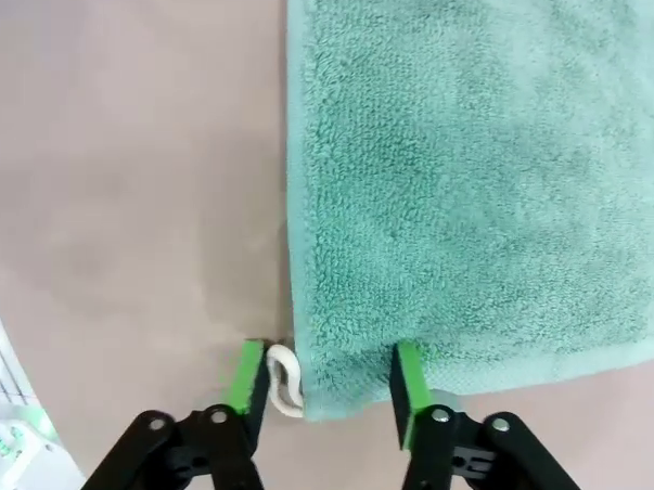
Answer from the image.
The depth of point (x=408, y=244) is 135mm.
Point (x=258, y=90) sits 115mm from the camera.
Looking at point (x=145, y=184) and point (x=234, y=424), the one further back is point (x=145, y=184).
Point (x=249, y=405) lies at roughly 106mm from the camera.
